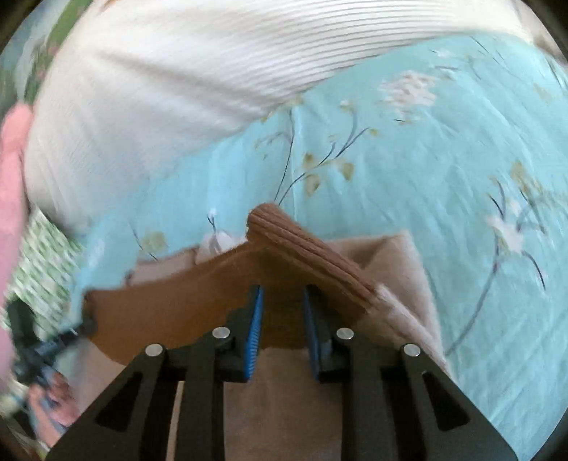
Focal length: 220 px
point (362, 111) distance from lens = 0.189 m.
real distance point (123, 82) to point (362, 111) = 0.351 m.
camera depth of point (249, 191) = 0.220 m.
